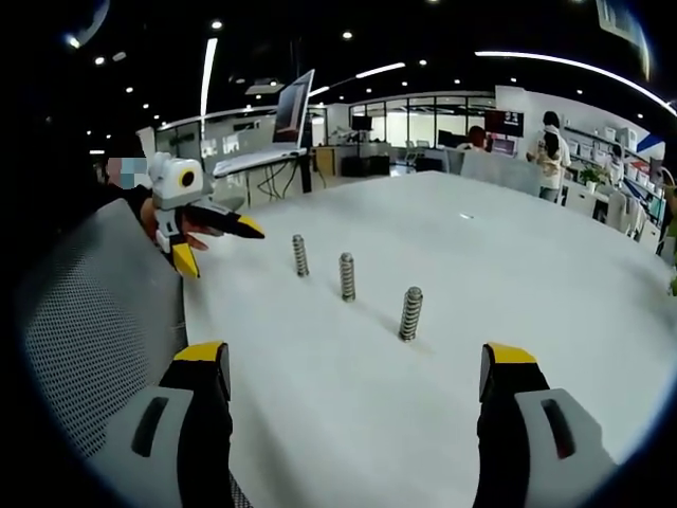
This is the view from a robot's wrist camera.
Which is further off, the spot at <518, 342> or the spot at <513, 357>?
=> spot at <518, 342>
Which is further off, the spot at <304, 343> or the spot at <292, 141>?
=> spot at <292, 141>
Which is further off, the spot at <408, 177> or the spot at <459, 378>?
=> spot at <408, 177>
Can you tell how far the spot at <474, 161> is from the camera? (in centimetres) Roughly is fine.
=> 104
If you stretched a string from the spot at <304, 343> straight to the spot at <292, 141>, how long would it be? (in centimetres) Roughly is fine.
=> 58
